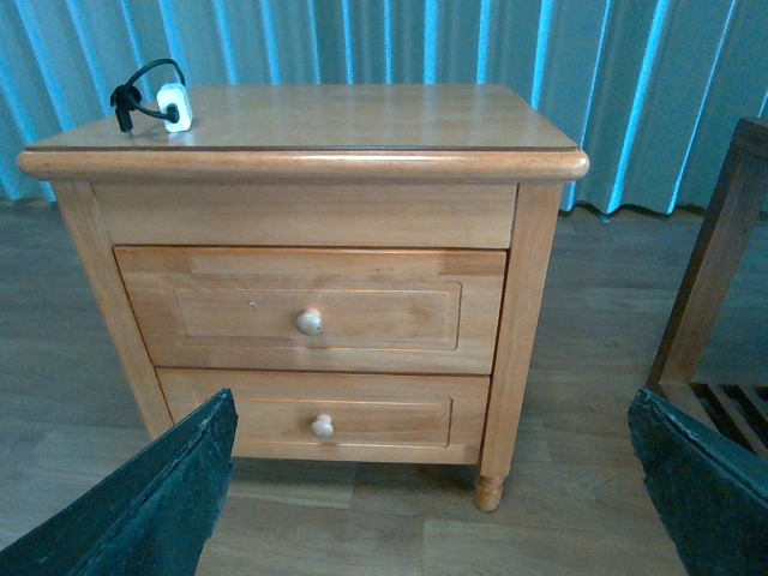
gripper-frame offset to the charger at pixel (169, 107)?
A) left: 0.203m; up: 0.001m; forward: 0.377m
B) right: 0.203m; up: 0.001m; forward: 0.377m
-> A)
